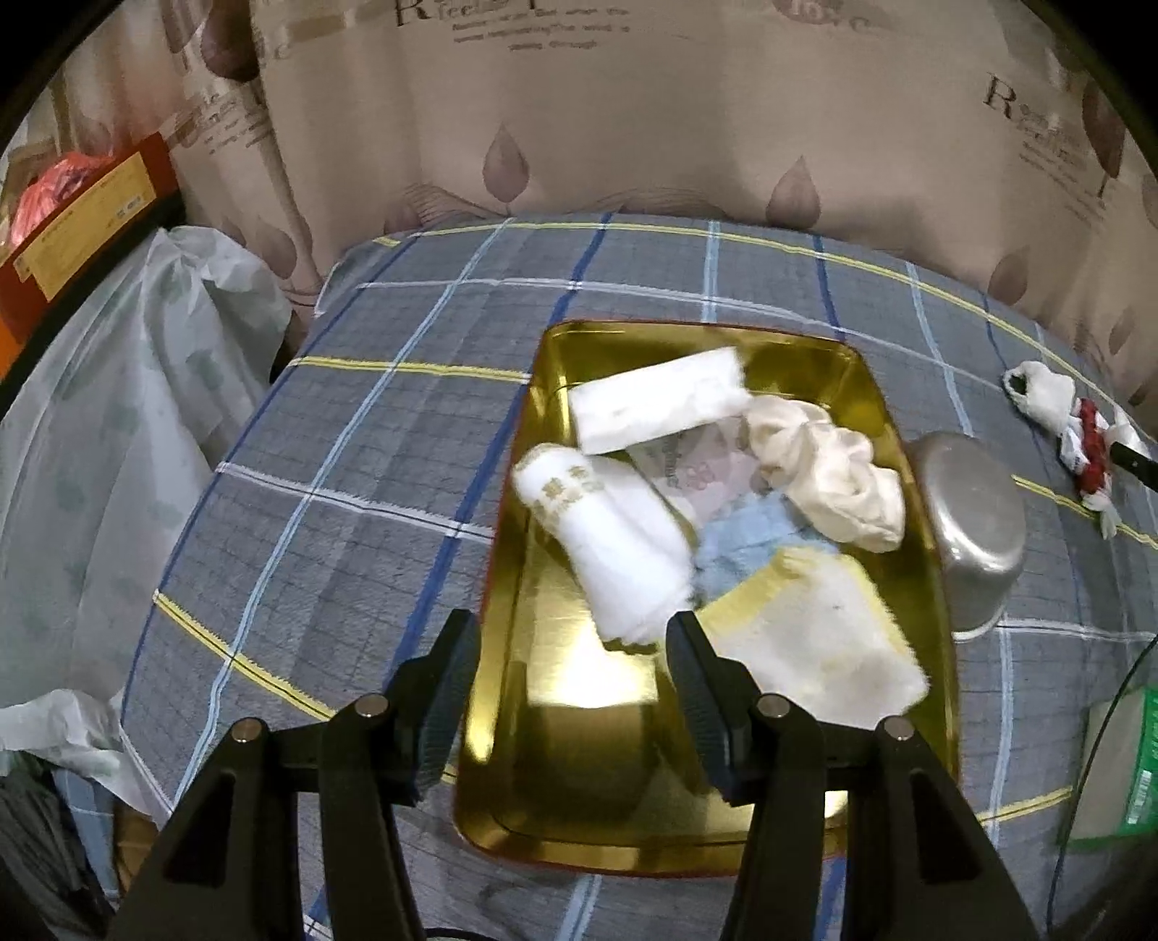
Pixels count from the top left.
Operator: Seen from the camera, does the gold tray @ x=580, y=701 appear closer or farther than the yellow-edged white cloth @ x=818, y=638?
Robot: Farther
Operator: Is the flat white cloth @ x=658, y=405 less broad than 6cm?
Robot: Yes
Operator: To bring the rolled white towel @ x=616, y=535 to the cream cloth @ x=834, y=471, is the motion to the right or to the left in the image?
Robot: Right
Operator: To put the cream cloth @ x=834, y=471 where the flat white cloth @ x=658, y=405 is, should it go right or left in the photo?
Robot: Left
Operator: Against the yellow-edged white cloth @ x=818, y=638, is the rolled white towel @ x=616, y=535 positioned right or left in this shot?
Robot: Left
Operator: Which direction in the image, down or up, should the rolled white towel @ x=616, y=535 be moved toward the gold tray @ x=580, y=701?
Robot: Down
